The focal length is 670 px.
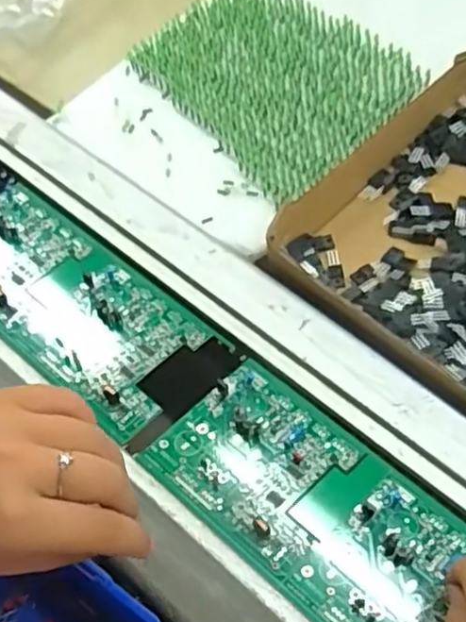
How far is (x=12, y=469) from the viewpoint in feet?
0.772

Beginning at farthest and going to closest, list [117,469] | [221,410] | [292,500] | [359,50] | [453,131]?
[359,50]
[453,131]
[221,410]
[292,500]
[117,469]

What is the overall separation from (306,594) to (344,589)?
2.0 centimetres

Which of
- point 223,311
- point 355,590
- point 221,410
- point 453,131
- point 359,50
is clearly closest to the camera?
point 355,590

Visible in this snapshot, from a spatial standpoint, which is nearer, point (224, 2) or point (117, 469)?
point (117, 469)

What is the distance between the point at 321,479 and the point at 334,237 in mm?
179

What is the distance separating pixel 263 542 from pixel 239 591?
3.4cm

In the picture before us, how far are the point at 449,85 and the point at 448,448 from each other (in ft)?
0.896

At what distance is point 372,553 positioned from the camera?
33.5cm

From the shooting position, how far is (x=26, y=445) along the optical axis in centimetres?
24.4

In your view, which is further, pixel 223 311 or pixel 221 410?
pixel 223 311

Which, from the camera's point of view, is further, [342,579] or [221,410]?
[221,410]

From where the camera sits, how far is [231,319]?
428 mm

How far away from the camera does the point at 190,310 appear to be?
17.36 inches

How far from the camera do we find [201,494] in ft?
1.176

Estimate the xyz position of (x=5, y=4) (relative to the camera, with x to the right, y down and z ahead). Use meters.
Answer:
(-0.208, -0.268, 0.686)

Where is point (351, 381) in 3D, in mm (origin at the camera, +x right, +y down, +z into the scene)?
(68, 43, 393)

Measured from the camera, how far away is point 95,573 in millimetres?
312

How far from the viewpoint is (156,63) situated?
1.910ft

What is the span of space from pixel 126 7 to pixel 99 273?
0.305 meters

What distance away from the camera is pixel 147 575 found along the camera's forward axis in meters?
0.319

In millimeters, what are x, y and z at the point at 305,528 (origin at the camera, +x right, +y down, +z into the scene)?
(39, 116, 346)

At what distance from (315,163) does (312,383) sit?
173mm
